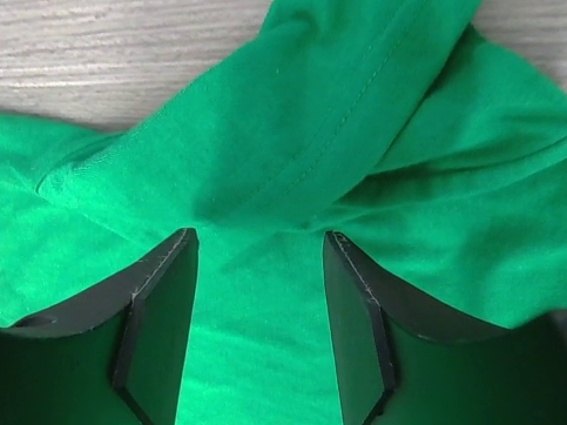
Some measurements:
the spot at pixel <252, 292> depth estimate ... 20.4 cm
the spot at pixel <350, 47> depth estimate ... 13.7 cm
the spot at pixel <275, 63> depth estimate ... 14.3 cm
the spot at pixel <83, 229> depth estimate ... 22.2 cm
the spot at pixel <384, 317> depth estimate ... 8.3 cm
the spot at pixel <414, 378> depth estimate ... 6.3 cm
